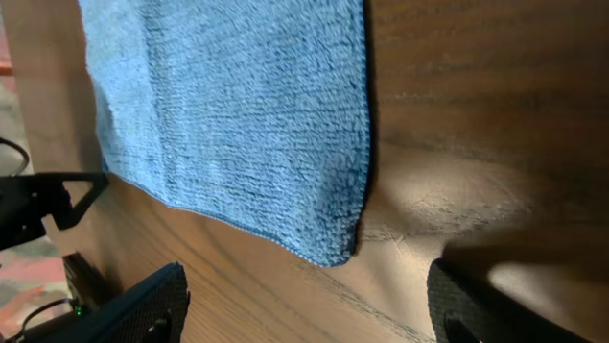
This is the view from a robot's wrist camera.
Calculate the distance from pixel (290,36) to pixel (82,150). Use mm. 367 mm
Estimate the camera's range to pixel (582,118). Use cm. 6.8 cm
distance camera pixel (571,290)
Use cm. 7.5 cm
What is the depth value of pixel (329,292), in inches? 5.1 in
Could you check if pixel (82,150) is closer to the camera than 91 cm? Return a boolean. true
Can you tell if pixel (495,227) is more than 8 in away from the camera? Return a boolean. false
